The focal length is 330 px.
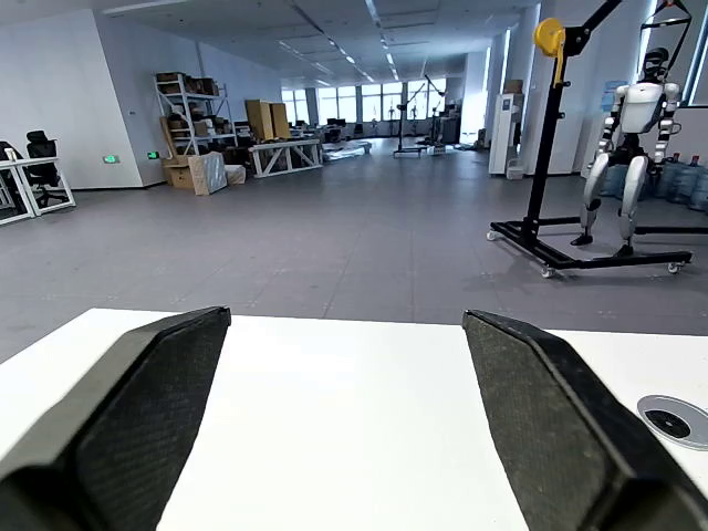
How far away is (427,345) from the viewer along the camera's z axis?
389mm

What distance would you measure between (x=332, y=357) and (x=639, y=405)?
0.29 metres

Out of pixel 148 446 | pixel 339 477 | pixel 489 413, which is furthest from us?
pixel 339 477

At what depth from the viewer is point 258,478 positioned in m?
0.26

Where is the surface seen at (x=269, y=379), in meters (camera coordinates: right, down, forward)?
(-0.088, 0.094, 0.349)

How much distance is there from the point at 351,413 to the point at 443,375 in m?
0.10

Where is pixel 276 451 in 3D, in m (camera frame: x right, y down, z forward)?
(-0.063, 0.132, 0.274)

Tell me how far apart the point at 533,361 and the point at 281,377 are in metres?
0.32

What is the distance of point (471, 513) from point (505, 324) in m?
0.21

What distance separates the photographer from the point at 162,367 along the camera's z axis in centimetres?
6.7

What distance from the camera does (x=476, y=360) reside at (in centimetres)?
9.2

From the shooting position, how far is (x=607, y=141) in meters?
2.33

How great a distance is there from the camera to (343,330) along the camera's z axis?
1.389ft

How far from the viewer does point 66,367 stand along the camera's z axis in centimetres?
38.4

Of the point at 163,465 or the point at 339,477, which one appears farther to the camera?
the point at 339,477

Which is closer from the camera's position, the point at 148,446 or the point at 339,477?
the point at 148,446

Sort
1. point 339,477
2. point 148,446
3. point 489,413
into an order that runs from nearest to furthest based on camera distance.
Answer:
1. point 148,446
2. point 489,413
3. point 339,477

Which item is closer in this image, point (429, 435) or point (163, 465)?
point (163, 465)

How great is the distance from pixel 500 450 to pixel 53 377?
1.545 feet

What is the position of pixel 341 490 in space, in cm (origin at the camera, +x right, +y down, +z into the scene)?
(-0.9, 14.5, 24.3)

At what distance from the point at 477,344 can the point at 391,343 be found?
1.011 feet

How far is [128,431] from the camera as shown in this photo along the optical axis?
5.8 centimetres

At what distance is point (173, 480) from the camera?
7.1cm
